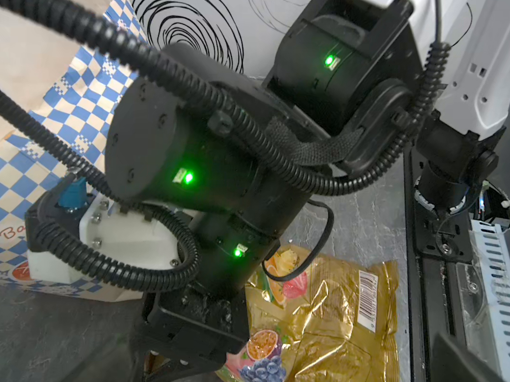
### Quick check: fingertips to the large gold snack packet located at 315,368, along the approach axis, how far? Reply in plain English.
The remaining forward travel before the fingers are even with the large gold snack packet located at 315,368 is 4.7in.

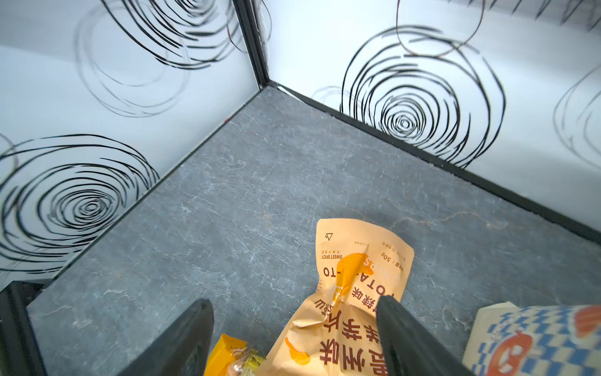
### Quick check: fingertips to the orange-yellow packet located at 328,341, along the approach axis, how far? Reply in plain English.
The remaining forward travel before the fingers are even with the orange-yellow packet located at 328,341 is 3.7in.

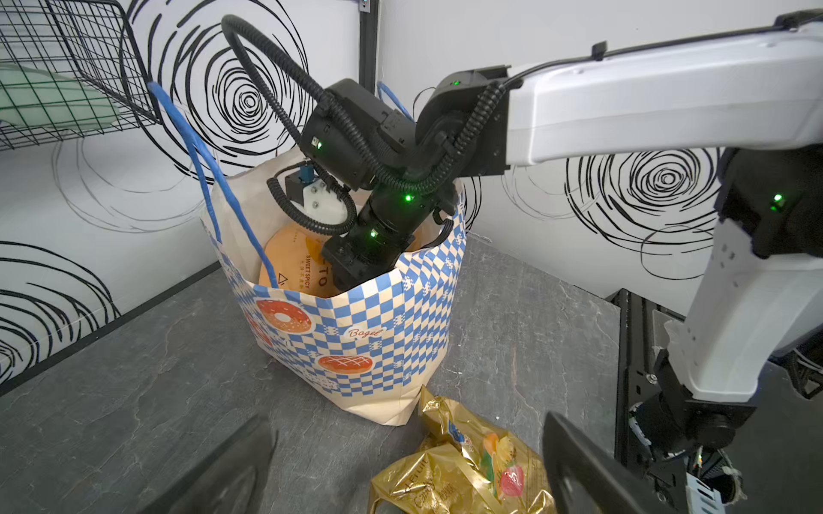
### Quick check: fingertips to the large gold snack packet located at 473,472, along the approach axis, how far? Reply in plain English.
The remaining forward travel before the fingers are even with the large gold snack packet located at 473,472 is 4.2in.

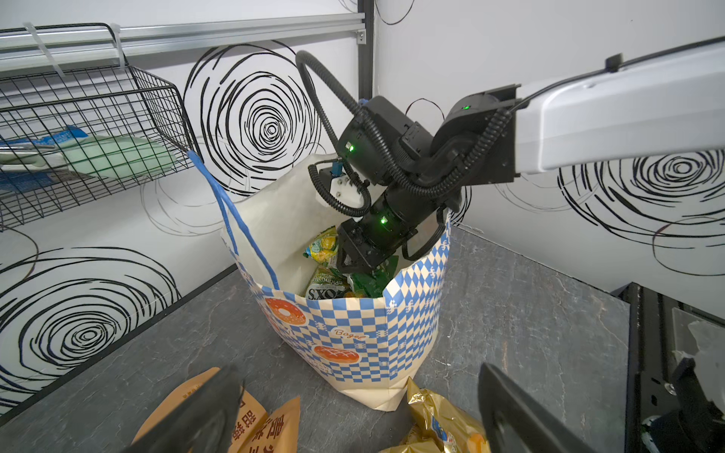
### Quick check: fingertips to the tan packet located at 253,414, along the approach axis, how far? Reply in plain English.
The remaining forward travel before the fingers are even with the tan packet located at 253,414 is 6.1in.

